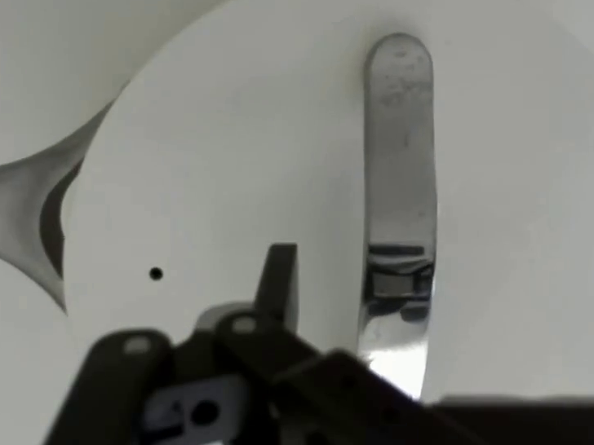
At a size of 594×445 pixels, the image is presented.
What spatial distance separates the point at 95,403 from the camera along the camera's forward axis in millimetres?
97

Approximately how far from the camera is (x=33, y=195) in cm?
20.6

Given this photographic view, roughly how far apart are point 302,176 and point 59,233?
85 millimetres

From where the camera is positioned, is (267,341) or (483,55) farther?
(483,55)

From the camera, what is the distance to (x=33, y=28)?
0.302 m

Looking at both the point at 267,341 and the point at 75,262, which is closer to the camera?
the point at 267,341

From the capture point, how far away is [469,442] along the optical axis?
76 millimetres

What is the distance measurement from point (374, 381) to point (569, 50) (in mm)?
145

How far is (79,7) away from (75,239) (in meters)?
0.158

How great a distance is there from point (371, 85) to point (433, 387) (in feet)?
0.345

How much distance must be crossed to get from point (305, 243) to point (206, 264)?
0.108 feet

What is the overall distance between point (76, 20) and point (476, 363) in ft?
0.807

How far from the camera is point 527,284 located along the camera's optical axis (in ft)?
0.654

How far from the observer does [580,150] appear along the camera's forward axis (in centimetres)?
19.1

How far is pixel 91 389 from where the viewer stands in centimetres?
10.0

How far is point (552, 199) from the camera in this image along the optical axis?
0.636 feet

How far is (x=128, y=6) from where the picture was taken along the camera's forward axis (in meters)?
0.300

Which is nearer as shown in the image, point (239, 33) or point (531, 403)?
point (531, 403)

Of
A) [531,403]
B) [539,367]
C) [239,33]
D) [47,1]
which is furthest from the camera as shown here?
[47,1]

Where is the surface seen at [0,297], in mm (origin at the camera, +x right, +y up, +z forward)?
(-155, -39, 330)

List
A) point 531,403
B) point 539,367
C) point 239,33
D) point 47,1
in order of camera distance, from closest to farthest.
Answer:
point 531,403, point 239,33, point 539,367, point 47,1

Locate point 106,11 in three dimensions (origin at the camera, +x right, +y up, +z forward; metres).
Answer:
(-0.094, 0.104, 0.301)

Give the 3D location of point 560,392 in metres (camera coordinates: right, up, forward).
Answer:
(0.093, -0.060, 0.206)
